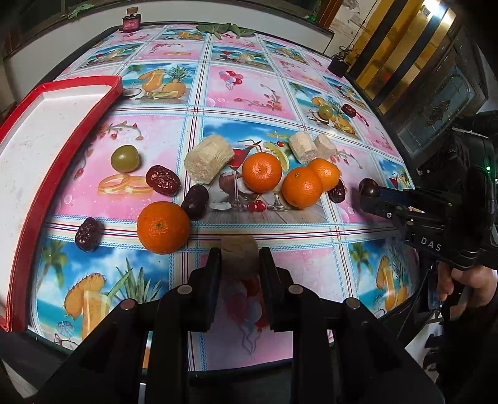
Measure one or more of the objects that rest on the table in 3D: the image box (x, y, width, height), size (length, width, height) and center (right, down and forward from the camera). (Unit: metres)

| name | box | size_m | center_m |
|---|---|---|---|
| green grape | [110, 145, 30, 28] | [0.025, 0.019, 0.019] | [-0.105, -0.035, 0.138] |

